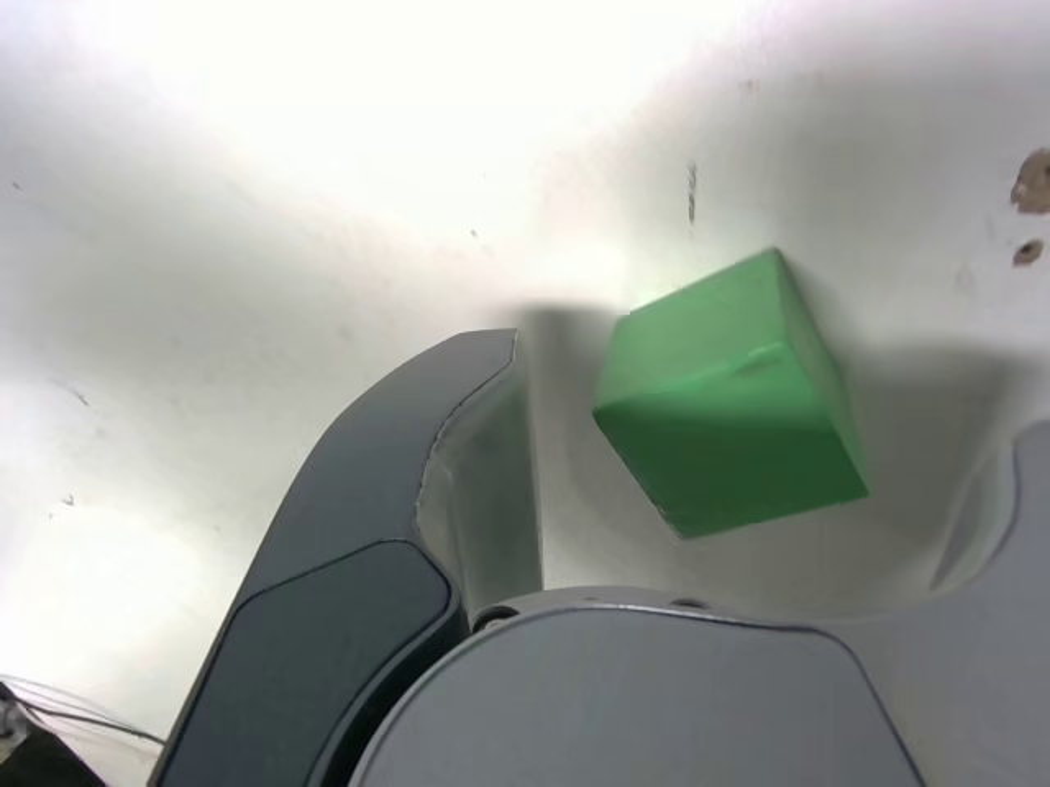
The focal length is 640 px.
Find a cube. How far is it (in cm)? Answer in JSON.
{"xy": [730, 394], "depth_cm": 11.6}
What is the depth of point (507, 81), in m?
0.133
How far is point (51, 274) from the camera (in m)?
0.203
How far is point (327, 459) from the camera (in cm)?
9.0
